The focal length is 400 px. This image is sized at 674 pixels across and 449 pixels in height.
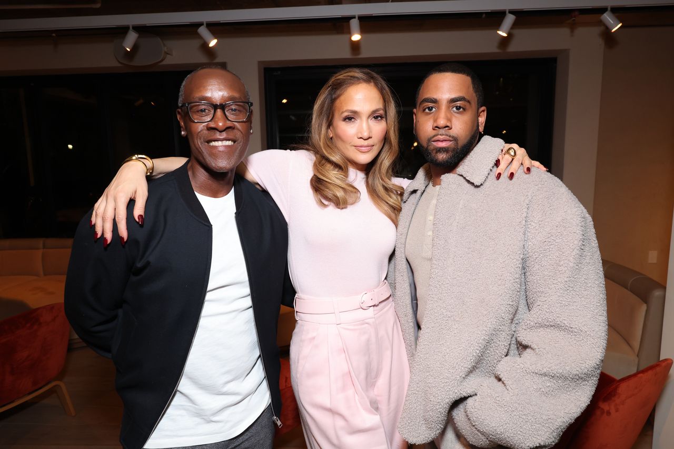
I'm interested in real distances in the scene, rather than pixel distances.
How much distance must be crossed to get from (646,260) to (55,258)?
19.7ft

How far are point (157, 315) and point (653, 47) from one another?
15.3ft

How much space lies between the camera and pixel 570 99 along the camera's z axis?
12.3 ft

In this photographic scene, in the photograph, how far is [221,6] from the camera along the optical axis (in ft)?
11.4

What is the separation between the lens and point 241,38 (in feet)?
12.7

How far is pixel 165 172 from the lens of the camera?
1317 millimetres

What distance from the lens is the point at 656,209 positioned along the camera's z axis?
383 cm

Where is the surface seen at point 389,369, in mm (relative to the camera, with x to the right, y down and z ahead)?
(183, 506, 1404)

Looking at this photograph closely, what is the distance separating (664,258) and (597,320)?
12.5 ft

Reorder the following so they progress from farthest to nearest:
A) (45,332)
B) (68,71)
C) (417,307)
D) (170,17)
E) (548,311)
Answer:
(68,71)
(170,17)
(45,332)
(417,307)
(548,311)

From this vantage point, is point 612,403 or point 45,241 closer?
point 612,403

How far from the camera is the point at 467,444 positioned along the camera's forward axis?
1.17m

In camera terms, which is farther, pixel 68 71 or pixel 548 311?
pixel 68 71

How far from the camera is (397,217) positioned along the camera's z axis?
1.54 m

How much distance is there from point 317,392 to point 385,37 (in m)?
3.42

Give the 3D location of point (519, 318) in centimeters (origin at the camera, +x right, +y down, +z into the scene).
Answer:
(51, 26, 112)

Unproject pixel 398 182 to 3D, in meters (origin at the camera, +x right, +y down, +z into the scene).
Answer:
(0.26, -0.18, 1.71)

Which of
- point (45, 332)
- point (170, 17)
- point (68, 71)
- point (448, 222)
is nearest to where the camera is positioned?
point (448, 222)

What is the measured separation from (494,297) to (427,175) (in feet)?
1.95

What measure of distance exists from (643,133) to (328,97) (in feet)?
11.9

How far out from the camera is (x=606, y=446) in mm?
1372

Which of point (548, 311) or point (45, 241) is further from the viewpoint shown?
point (45, 241)

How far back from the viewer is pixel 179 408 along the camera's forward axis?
1147mm
